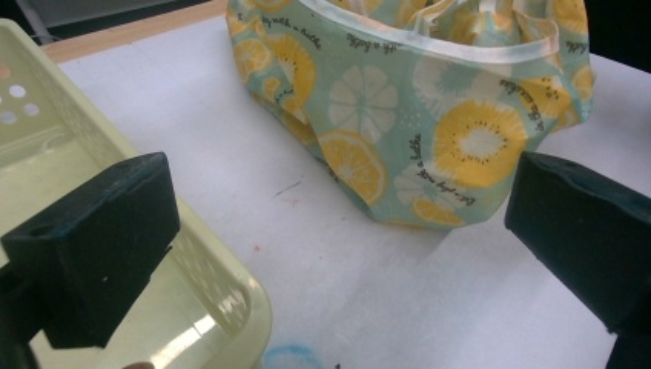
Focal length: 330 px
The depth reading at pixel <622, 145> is 29 centimetres.
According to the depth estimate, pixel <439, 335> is 18 centimetres from the camera.
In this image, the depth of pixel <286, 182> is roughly 24 centimetres.
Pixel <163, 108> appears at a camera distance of 29 centimetres.
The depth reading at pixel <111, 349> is 17 centimetres.
